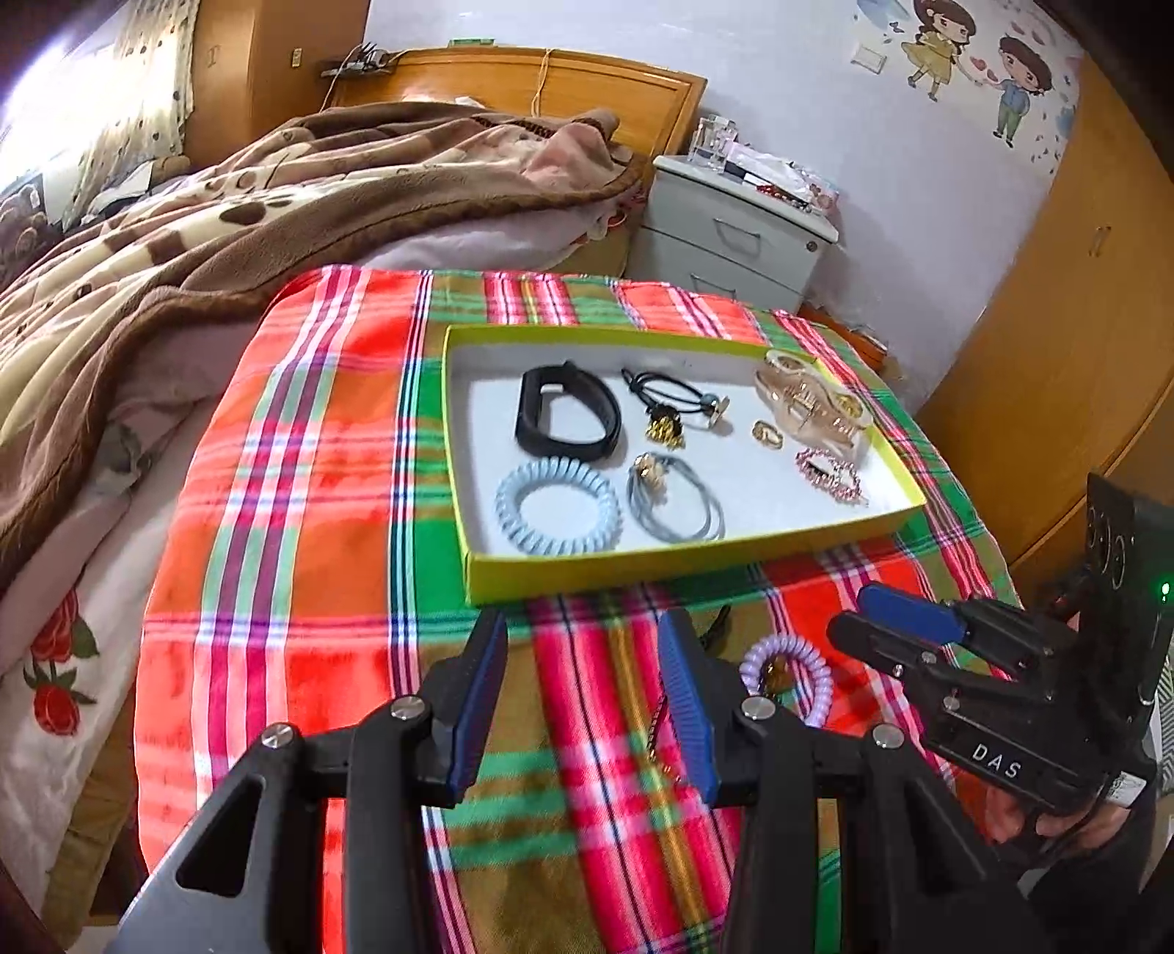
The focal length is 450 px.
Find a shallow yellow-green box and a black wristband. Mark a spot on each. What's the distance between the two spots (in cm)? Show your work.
Shallow yellow-green box: at (776, 514), depth ≈ 23.3 cm
Black wristband: at (577, 382), depth ≈ 24.6 cm
Difference across the image ≈ 13.3 cm
Depth difference = 24.6 − 23.3 = 1.3 cm
Straight-line distance = √(difference across the image² + depth difference²) = √(13.3² + 1.3²) = 13.4 cm
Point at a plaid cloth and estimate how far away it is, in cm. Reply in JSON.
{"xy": [307, 594], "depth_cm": 15.0}
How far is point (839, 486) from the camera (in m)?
0.255
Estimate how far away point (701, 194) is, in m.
0.724
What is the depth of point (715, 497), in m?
0.229
